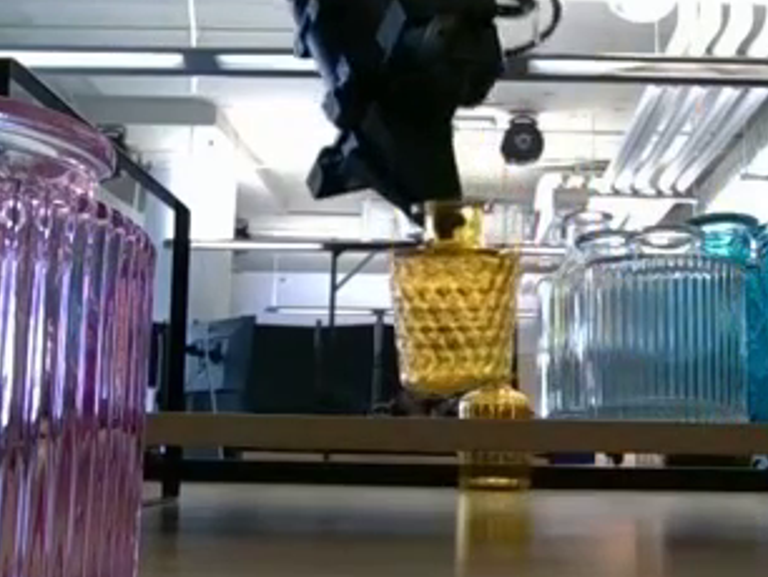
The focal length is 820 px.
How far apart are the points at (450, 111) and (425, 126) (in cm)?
1.6
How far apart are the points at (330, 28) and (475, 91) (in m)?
0.104
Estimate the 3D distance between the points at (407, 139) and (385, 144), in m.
0.013
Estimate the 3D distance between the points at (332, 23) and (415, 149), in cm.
8.4
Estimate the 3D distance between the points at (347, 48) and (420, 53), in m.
0.050
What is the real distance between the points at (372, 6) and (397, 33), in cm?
8.1
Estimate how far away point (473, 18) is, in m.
0.423
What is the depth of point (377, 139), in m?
0.445
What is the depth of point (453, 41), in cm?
47.3
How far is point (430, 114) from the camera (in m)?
0.456
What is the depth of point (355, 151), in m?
0.466
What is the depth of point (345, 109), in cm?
47.7
